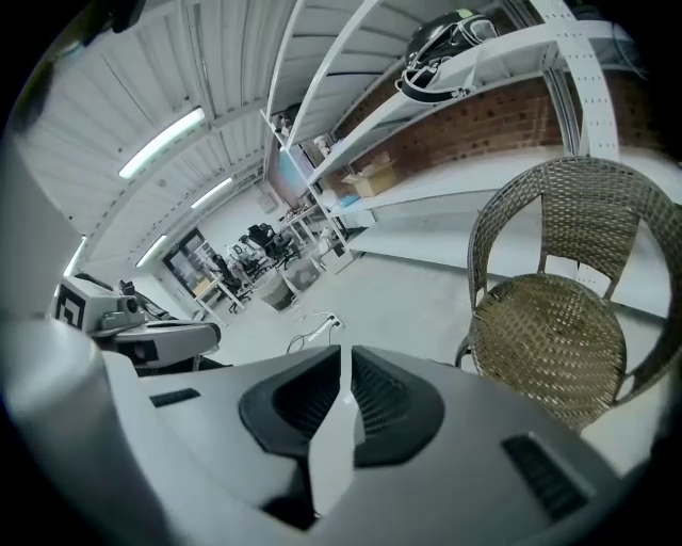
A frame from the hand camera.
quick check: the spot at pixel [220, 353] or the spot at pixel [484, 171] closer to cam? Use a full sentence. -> Of the two, the spot at pixel [220, 353] and the spot at pixel [484, 171], the one nearest the camera is the spot at pixel [484, 171].
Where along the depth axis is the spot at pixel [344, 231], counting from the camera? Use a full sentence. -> From the lens, the spot at pixel [344, 231] is about 2.64 m away.
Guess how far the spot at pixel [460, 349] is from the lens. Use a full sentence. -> In camera coordinates, the spot at pixel [460, 349] has a depth of 0.34 m.
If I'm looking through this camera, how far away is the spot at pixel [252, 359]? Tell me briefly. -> The spot at pixel [252, 359] sits 1.29 m from the camera.
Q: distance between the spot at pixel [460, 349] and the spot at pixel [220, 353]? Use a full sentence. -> The direct distance between the spot at pixel [460, 349] and the spot at pixel [220, 353] works out to 2.66 m.
